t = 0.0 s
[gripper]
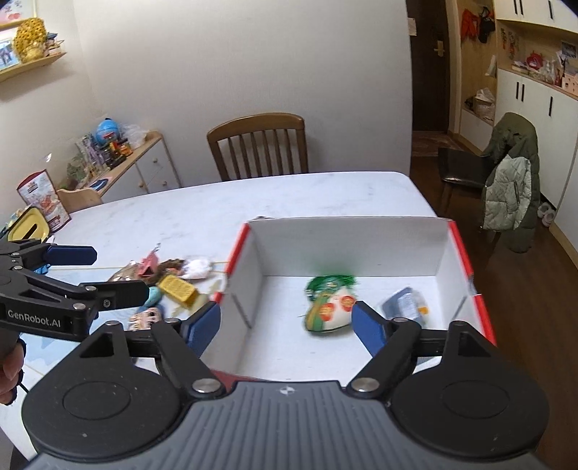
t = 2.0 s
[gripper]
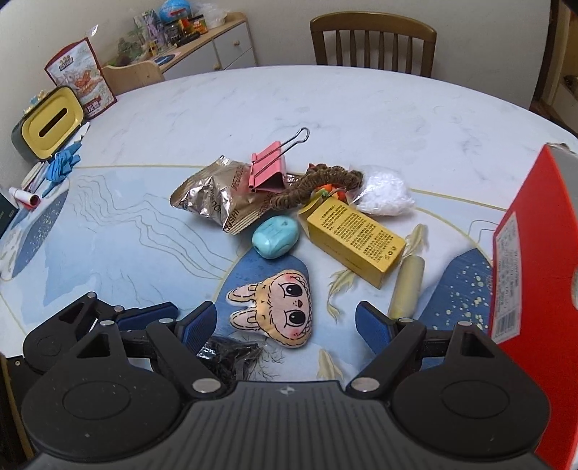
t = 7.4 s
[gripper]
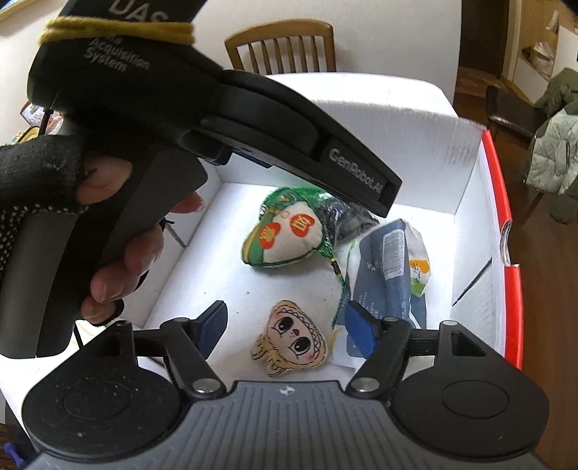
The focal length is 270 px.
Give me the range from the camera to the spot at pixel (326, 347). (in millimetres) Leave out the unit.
185

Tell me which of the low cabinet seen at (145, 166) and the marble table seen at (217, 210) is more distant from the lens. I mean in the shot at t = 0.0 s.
low cabinet

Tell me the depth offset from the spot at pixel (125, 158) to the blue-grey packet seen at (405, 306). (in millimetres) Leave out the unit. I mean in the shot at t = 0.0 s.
-759

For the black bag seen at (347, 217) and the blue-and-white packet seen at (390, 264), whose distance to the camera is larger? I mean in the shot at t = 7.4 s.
black bag

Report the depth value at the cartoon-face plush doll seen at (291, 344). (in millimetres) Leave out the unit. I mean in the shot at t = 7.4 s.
176

